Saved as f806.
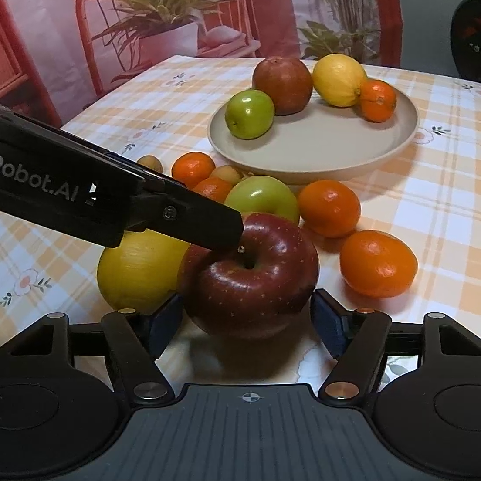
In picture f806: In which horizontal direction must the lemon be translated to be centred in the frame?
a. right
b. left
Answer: b
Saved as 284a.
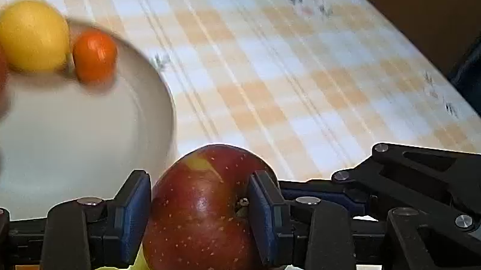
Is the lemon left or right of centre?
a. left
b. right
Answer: a
